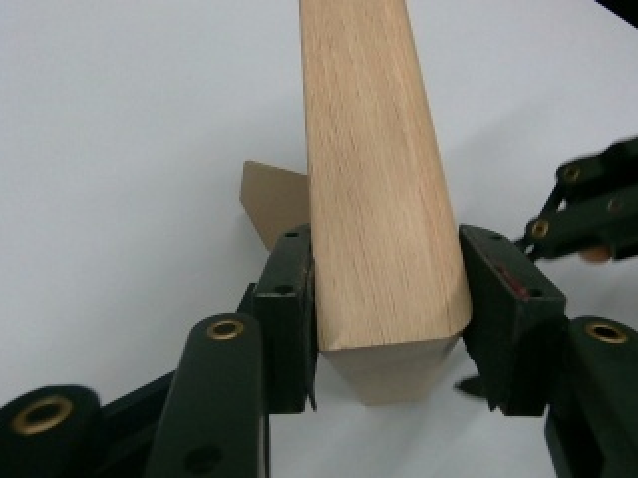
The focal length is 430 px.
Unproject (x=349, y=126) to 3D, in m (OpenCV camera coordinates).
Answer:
(0.007, -0.026, 0.101)

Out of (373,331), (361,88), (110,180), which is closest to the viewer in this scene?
(373,331)

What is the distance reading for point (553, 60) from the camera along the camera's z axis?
319 millimetres

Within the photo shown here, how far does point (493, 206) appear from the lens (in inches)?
9.63

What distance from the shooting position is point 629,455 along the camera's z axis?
0.155 ft

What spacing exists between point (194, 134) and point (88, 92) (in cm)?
6.2

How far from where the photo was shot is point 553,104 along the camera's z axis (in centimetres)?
29.5

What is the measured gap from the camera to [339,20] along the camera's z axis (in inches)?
4.69

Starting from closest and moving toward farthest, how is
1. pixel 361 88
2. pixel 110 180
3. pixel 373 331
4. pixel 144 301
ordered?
pixel 373 331
pixel 361 88
pixel 144 301
pixel 110 180

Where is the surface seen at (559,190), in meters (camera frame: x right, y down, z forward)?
(0.086, -0.018, 0.150)

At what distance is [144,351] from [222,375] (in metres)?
0.137

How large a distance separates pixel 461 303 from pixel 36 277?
0.182 metres

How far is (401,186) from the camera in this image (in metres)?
0.094

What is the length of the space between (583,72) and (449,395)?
10.88 inches

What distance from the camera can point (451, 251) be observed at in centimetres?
8.9

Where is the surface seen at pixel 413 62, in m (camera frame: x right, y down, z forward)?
(0.025, -0.046, 0.111)

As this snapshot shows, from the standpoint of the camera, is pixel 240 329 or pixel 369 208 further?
pixel 369 208

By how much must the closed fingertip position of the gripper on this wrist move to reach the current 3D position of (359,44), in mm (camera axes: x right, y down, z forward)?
(-6, -59, 1)

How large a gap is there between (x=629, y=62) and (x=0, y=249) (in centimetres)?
44.1

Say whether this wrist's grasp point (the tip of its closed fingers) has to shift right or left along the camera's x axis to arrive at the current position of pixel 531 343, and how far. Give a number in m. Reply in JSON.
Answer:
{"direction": "right", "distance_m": 0.019}

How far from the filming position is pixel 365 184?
0.311 ft

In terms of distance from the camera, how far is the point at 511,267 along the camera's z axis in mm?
81

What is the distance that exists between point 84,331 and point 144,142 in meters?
0.100

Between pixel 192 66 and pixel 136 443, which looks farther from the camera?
pixel 192 66

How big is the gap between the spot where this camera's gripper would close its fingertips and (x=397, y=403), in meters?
0.097

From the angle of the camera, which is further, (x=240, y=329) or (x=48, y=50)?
(x=48, y=50)

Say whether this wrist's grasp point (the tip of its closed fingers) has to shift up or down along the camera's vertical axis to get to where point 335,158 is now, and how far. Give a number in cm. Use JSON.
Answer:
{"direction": "up", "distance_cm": 2.6}
